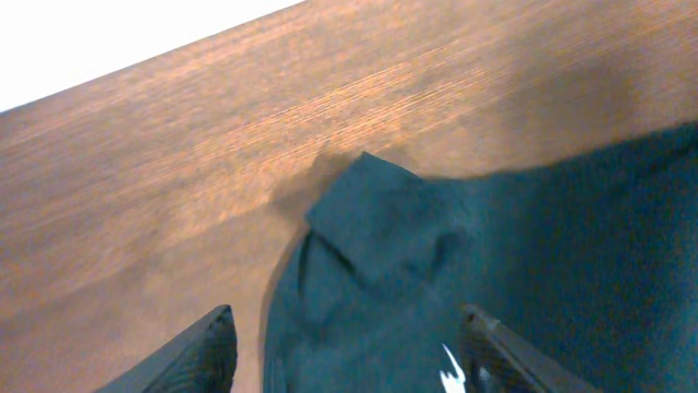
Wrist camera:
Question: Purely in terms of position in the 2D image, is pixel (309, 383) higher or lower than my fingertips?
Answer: Pixel (309, 383) is lower in the 2D image.

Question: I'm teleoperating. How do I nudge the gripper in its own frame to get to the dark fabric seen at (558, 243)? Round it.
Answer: It's 15 cm to the right, 7 cm down and 14 cm forward in the gripper's frame.

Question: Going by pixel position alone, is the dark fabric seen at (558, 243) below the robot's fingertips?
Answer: No.

